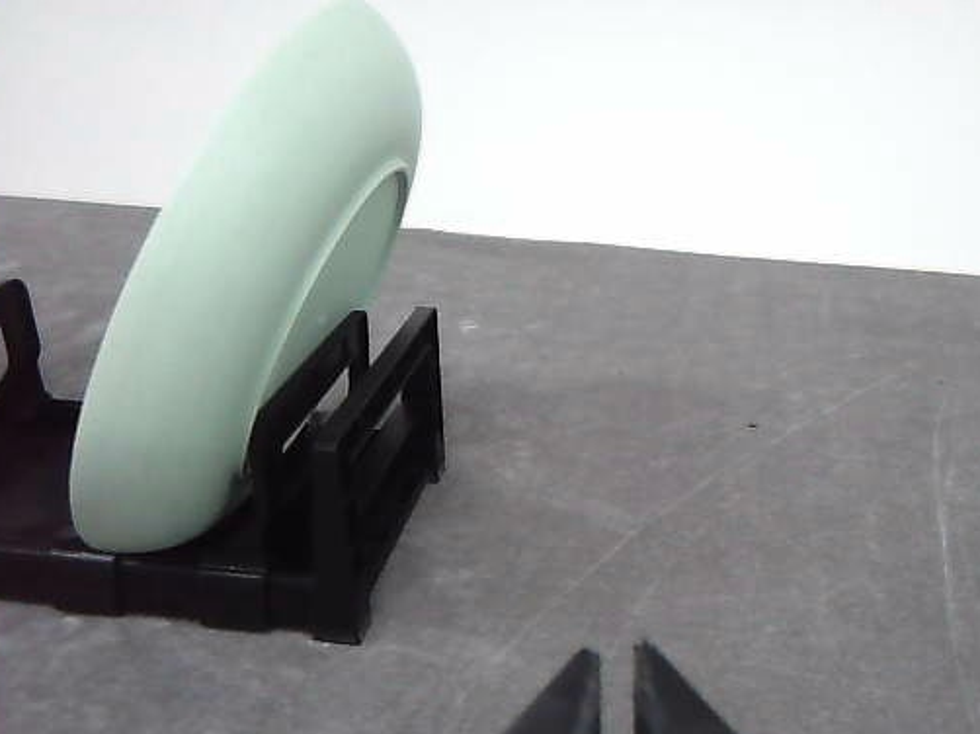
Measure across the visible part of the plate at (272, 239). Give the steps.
True size ≈ 17.7 cm
Edge pixels: (84, 538), (401, 43)
Size in the image = sqrt((401 - 84)^2 + (538 - 43)^2) = 588 px
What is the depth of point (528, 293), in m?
0.609
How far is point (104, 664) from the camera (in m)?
0.288
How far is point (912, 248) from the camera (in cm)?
71.0
